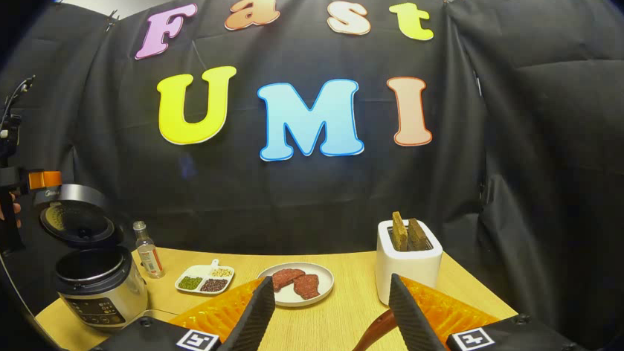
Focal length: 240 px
Compare the little bottle near (149, 257) with the white toaster near (407, 265): which one is closer to the camera?
the white toaster

